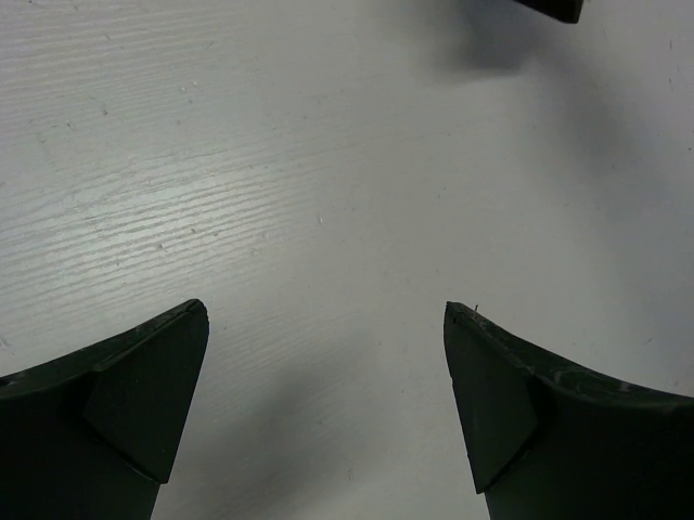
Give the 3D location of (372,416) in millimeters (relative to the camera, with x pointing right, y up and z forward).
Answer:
(21, -93, 259)

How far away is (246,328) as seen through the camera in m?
0.234

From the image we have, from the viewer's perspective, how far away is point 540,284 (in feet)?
1.072

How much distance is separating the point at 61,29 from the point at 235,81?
0.087m

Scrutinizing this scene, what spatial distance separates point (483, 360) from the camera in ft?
0.353

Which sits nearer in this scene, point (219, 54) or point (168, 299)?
point (168, 299)

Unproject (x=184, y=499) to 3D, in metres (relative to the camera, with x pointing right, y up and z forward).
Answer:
(-0.078, -0.119, 0.213)

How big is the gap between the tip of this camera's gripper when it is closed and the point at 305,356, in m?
0.104

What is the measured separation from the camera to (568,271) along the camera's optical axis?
341mm

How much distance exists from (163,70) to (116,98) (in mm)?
29

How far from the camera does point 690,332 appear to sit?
0.400m

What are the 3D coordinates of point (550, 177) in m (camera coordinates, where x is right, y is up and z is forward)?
(0.171, 0.071, 0.343)

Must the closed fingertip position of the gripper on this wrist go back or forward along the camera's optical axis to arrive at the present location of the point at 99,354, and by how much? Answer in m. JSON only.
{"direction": "back", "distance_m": 0.056}

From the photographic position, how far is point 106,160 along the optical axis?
0.213 m

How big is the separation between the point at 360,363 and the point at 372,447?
52mm

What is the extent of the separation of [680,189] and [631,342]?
6.84 inches

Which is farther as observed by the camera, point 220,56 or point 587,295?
point 587,295

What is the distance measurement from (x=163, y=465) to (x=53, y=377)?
4.7cm

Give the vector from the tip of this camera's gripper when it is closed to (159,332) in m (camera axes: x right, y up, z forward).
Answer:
(-0.041, -0.001, -0.039)

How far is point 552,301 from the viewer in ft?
1.083

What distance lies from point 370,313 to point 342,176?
87mm

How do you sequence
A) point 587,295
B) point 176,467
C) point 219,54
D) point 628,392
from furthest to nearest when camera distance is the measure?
point 587,295 → point 219,54 → point 176,467 → point 628,392

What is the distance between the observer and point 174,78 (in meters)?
0.230

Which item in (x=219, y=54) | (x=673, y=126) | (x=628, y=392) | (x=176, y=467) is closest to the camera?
(x=628, y=392)

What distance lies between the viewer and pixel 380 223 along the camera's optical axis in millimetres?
274

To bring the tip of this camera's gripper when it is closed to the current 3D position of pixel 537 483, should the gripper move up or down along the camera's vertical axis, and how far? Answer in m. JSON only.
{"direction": "down", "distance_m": 0.024}

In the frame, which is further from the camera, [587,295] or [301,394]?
[587,295]
